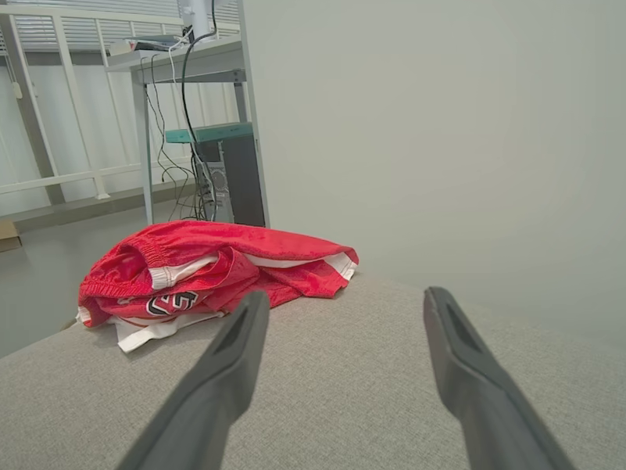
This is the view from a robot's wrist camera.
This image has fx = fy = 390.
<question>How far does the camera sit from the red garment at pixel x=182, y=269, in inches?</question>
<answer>14.7in from the camera.</answer>
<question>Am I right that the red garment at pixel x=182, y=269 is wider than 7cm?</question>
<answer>yep</answer>
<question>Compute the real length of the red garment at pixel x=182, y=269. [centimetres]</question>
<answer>Looks like 31.3cm.</answer>
